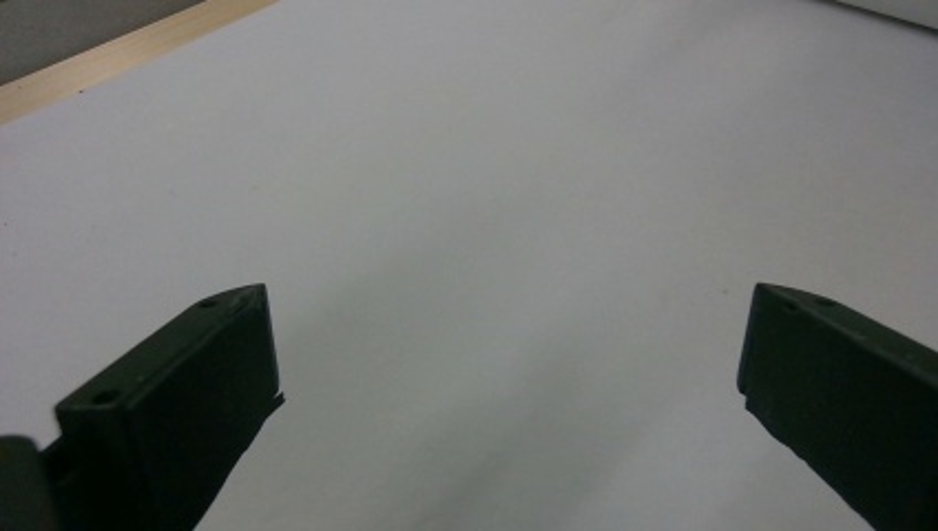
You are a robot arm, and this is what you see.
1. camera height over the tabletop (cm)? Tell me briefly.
The lens's height over the tabletop is 17.4cm.
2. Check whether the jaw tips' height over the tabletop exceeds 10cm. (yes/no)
no
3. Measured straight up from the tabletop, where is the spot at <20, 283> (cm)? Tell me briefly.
The spot at <20, 283> is 0.0cm above the tabletop.
